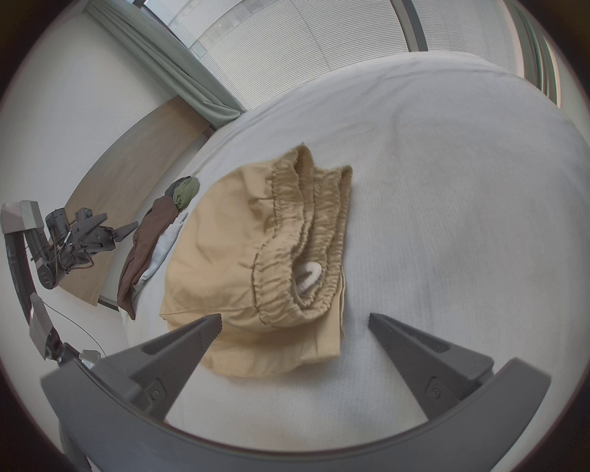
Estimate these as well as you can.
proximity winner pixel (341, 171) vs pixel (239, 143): pixel (341, 171)
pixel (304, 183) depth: 5.6 in
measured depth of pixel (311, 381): 3.3 in
